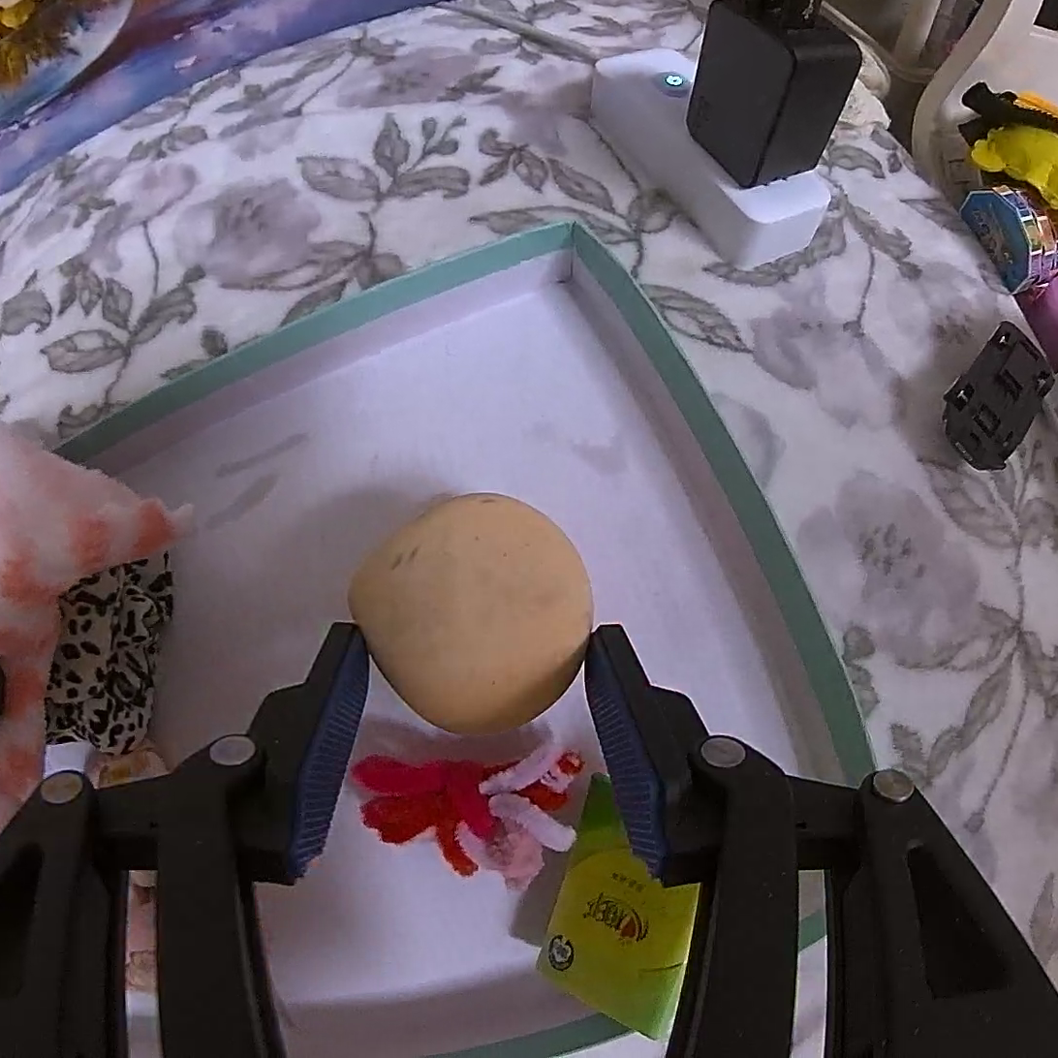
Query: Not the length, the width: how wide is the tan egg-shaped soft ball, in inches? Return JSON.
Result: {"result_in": 1.8}
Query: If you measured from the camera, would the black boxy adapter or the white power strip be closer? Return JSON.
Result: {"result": "black boxy adapter"}
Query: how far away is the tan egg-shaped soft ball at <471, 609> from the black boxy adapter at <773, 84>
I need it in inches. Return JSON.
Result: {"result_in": 6.9}
